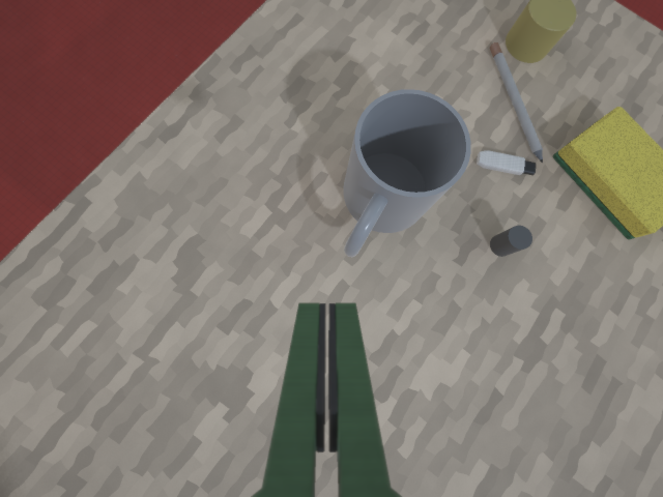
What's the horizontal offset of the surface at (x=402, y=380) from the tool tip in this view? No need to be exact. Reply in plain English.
Just about 5cm to the right.
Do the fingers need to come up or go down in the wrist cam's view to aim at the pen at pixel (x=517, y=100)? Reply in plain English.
The answer is up.
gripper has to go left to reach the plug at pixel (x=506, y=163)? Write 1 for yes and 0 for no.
0
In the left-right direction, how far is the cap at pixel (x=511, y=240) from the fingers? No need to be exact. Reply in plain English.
13cm to the right, roughly.
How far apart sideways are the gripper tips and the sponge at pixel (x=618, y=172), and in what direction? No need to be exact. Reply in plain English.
It comes to 23cm to the right.
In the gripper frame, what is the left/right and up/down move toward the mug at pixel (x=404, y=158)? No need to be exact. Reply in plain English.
Jog 6cm to the right and 1cm up.
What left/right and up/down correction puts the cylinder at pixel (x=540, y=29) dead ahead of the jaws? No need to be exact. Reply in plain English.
17cm to the right and 10cm up in the end effector's frame.
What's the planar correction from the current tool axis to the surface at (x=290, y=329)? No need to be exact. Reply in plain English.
3cm to the left and 10cm down to line up with the surface at (x=290, y=329).
